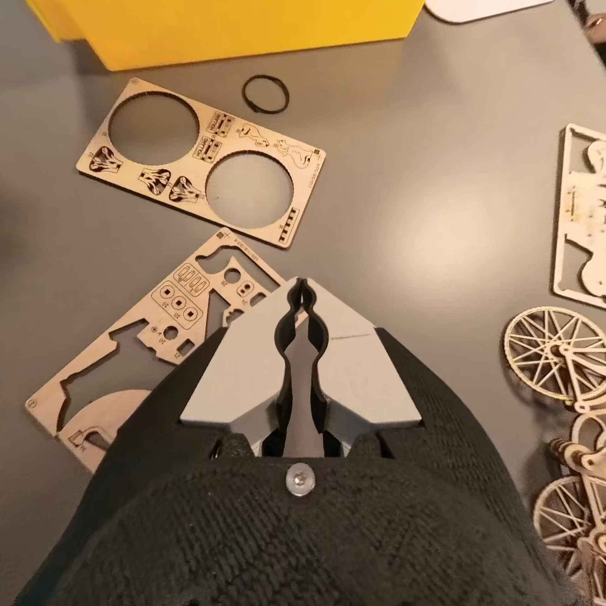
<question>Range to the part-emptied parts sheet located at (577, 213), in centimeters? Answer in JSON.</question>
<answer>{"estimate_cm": 22}</answer>
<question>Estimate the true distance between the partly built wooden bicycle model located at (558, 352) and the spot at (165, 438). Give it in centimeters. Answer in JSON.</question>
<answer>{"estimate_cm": 24}</answer>
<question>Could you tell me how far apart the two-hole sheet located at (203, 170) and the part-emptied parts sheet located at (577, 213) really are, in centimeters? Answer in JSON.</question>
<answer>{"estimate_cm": 31}</answer>
